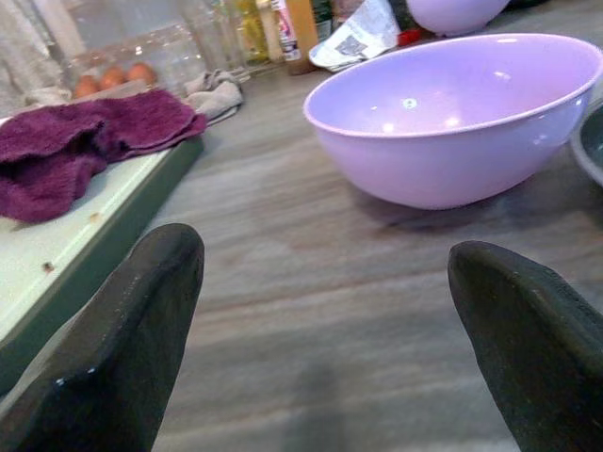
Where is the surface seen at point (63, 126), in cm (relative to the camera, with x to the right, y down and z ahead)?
(-19.0, -7.8, 29.7)

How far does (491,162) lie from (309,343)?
10.2 centimetres

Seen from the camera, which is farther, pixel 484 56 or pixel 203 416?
pixel 484 56

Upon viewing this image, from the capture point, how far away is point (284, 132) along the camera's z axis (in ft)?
1.13

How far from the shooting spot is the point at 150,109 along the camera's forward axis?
355 millimetres

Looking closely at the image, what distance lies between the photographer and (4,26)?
70.2cm

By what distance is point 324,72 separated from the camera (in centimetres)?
49.8

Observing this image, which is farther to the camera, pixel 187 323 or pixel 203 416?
pixel 203 416

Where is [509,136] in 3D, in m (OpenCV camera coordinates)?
(0.076, -0.033, 0.141)

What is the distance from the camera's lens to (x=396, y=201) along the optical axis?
19.2cm

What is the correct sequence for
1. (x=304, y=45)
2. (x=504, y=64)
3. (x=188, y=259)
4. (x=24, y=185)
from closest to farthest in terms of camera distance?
(x=188, y=259)
(x=504, y=64)
(x=24, y=185)
(x=304, y=45)

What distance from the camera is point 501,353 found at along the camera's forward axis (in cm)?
7.7

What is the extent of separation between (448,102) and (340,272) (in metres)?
0.14

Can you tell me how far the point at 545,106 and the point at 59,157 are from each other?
309 mm

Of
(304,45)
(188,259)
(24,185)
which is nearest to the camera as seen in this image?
(188,259)

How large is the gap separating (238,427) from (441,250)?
11.1 cm

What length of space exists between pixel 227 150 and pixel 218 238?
0.14 meters

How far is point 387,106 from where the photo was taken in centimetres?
23.8

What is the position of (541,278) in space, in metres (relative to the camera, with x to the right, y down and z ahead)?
(0.045, 0.010, 0.071)

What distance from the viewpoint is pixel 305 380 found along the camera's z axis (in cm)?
13.8

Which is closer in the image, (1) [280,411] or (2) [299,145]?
(1) [280,411]

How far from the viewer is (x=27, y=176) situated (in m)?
0.27

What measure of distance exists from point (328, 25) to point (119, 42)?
37.9 centimetres
